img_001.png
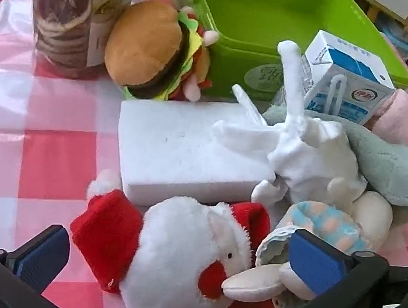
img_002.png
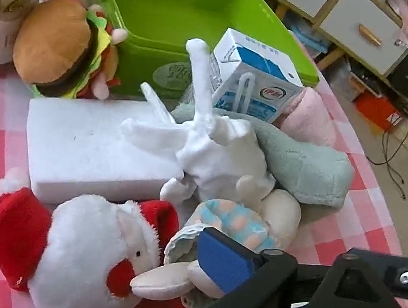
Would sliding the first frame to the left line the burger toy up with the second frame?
Yes
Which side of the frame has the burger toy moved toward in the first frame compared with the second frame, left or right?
Right
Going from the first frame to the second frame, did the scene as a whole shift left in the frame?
Yes
